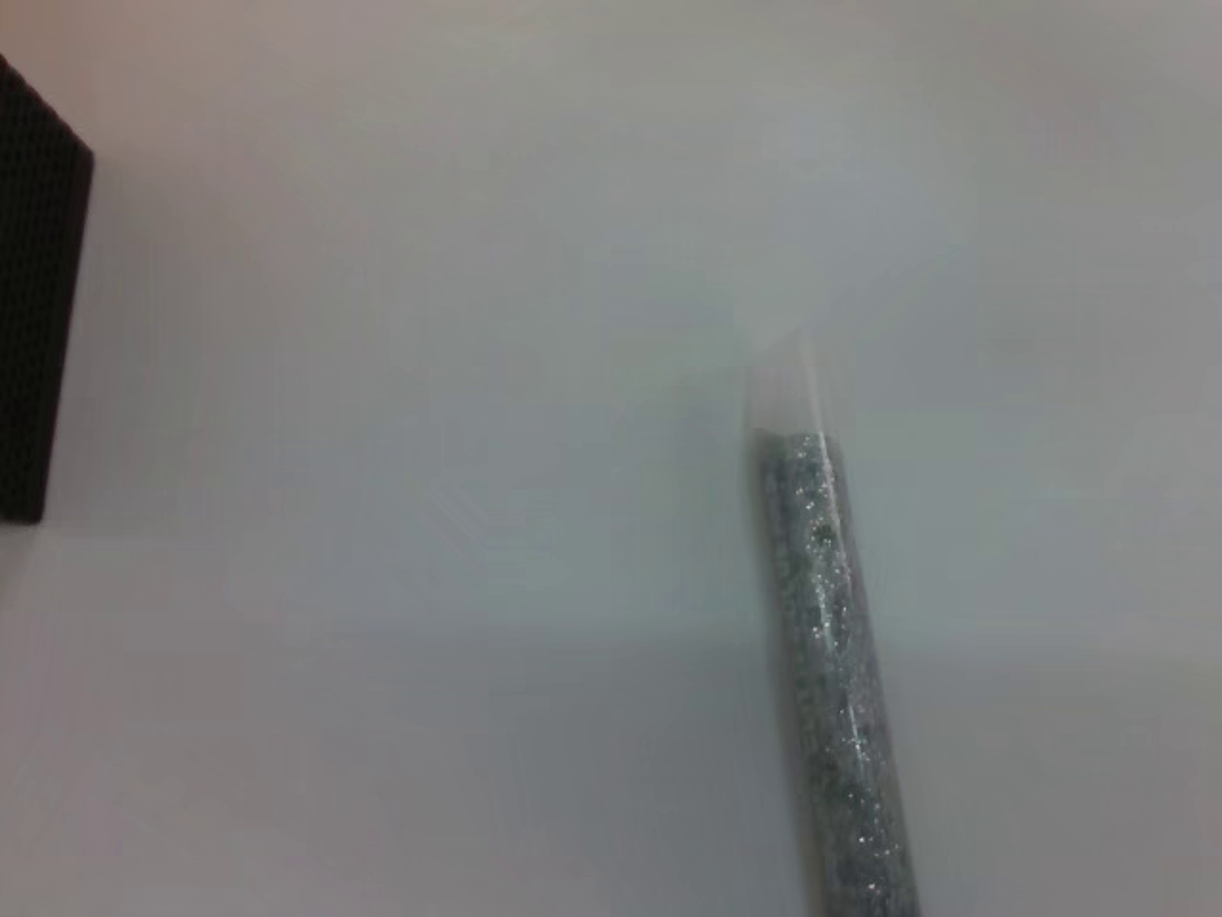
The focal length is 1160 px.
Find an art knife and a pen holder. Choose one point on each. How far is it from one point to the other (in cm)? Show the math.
Art knife: at (825, 660), depth ≈ 19.8 cm
Pen holder: at (39, 325), depth ≈ 20.3 cm
Offset across the image ≈ 14.7 cm
Depth offset = 20.3 − 19.8 = 0.5 cm
Total distance = √(offset across the image² + depth offset²) = √(14.7² + 0.5²) = 14.7 cm
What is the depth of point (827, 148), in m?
0.22
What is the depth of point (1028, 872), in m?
0.19
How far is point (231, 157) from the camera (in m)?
0.22
